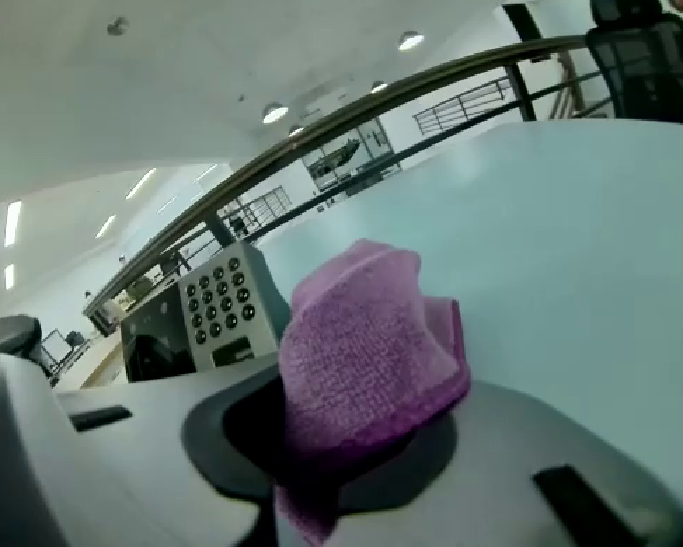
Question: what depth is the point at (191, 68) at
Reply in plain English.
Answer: From where the picture was taken, the point at (191, 68) is about 1698 millimeters away.

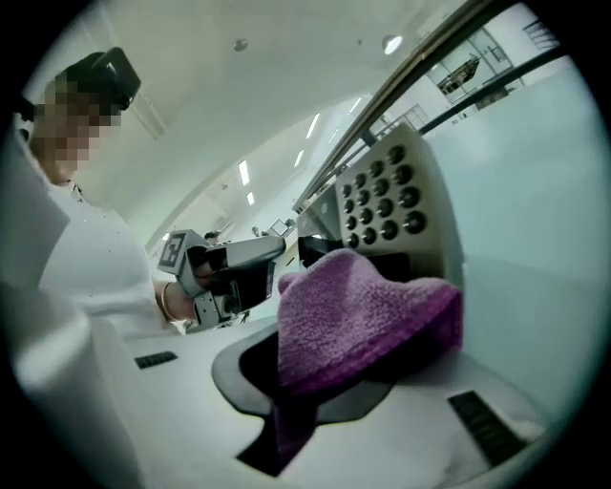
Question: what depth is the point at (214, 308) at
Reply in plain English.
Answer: From where the picture was taken, the point at (214, 308) is about 153 millimeters away.

